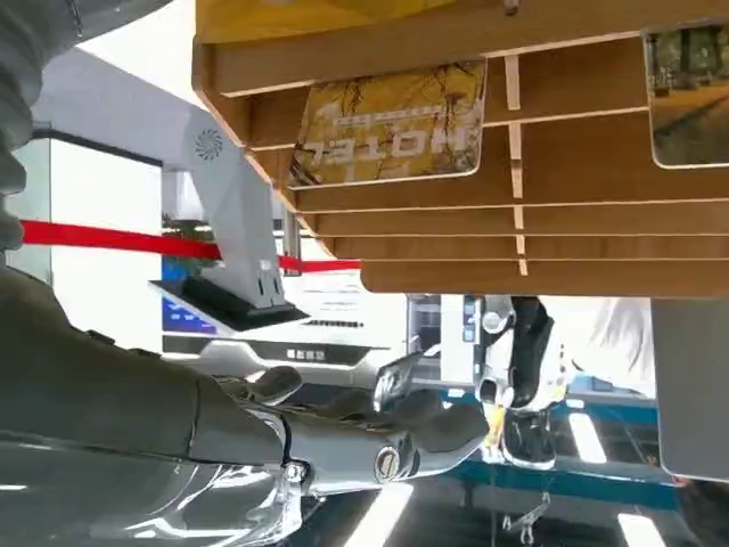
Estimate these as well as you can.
* **pixel <619, 324> compared to pixel <491, 98>, nearer:** pixel <491, 98>
* **depth at pixel <431, 213> (centimeters):** 22.7
* **farther item, pixel <643, 78> vs pixel <400, 239>:** pixel <400, 239>
* **sensor-to-pixel <292, 260> distance (centimeters):** 192.6
* **range to pixel <32, 195> (centimeters):** 292.6
